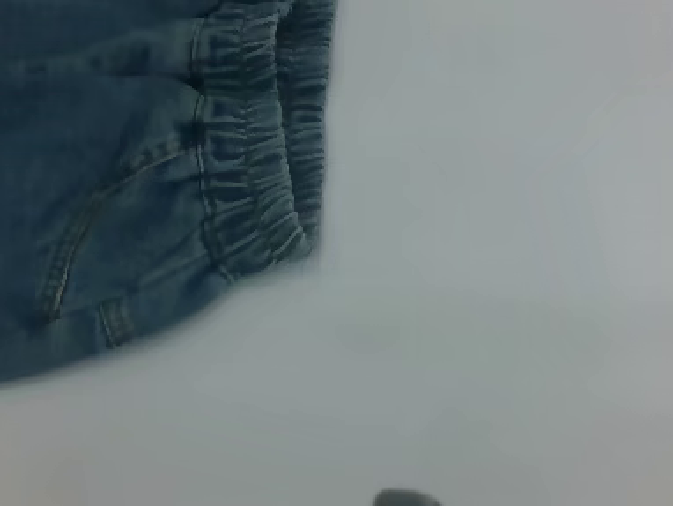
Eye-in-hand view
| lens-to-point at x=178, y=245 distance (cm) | 48.7 |
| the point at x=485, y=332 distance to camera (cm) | 46.0 |
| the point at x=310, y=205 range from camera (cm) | 49.5 |
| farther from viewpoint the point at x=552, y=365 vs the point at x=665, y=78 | point at x=665, y=78 |
